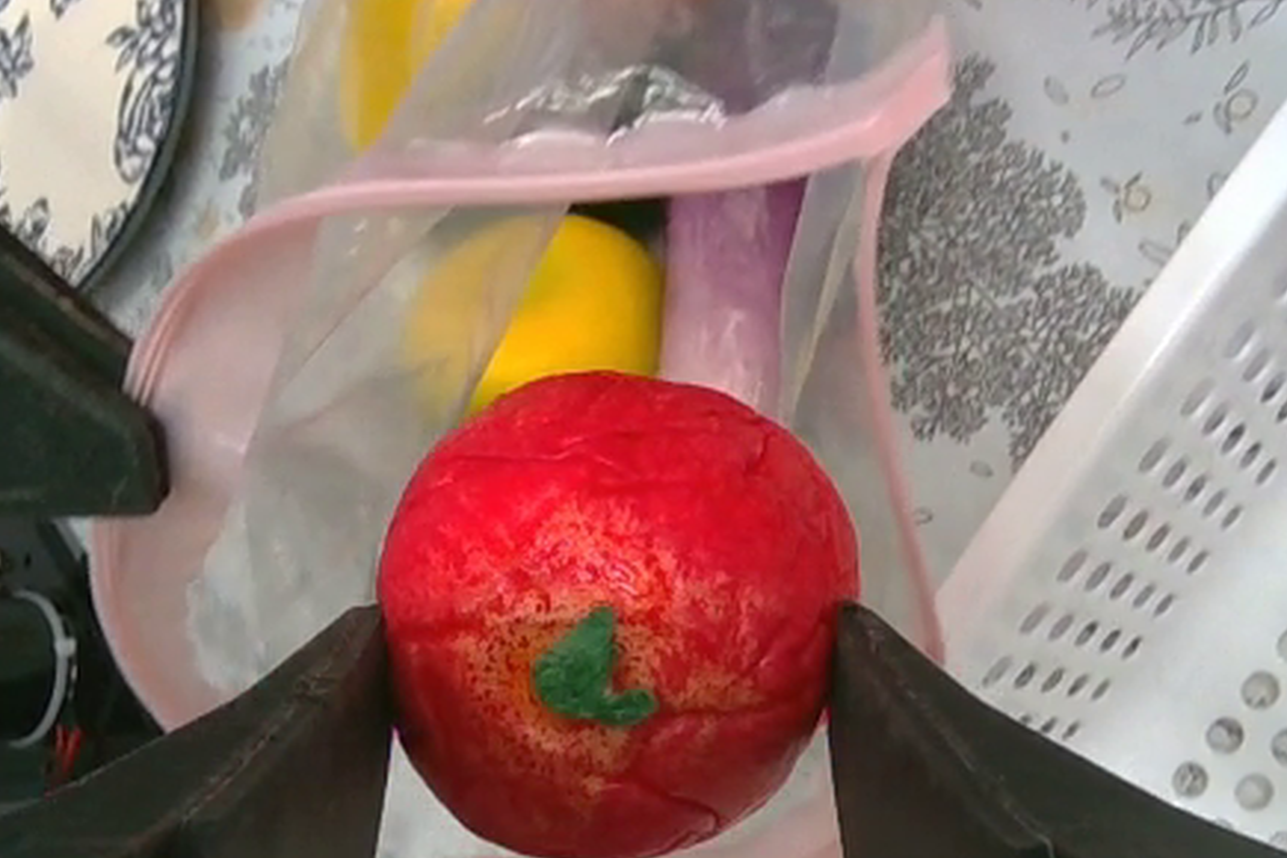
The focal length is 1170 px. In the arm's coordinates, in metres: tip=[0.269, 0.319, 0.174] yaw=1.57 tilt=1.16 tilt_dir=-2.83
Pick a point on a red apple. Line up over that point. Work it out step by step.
Red apple: at (619, 563)
Spot straight below the gripper: (614, 638)
Gap right in the picture ≈ 0.015 m
Gap up in the picture ≈ 0.007 m
Picture right, in the arm's axes = (cos(yaw), sin(yaw)) = (cos(1.57), sin(1.57)) = (0.001, 1.000)
Picture up, in the arm's axes = (-sin(yaw), cos(yaw)) = (-1.000, 0.001)
Move = gap right × picture right + gap up × picture up = 0.015 × (0.001, 1.000) + 0.007 × (-1.000, 0.001) = (-0.007, 0.015) m
Target = tip + move = (0.269, 0.319) + (-0.007, 0.015) = (0.262, 0.334) m
Length of the move = √((-0.007)² + 0.015²) = 0.017 m
Lined up already (within 0.02 m)? 0.017 < 0.02, so yes
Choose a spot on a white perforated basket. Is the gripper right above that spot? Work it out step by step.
White perforated basket: at (1270, 578)
Spot straight below the gripper: (614, 638)
Gap right in the picture ≈ 0.058 m
Gap up in the picture ≈ 0.018 m
Picture right, in the arm's axes = (cos(yaw), sin(yaw)) = (cos(1.57), sin(1.57)) = (0.001, 1.000)
Picture up, in the arm's axes = (-sin(yaw), cos(yaw)) = (-1.000, 0.001)
Move = gap right × picture right + gap up × picture up = 0.058 × (0.001, 1.000) + 0.018 × (-1.000, 0.001) = (-0.018, 0.058) m
Target = tip + move = (0.269, 0.319) + (-0.018, 0.058) = (0.251, 0.377) m
Length of the move = √((-0.018)² + 0.058²) = 0.061 m
Lined up (within 0.02 m)? 0.061 ≥ 0.02, so no
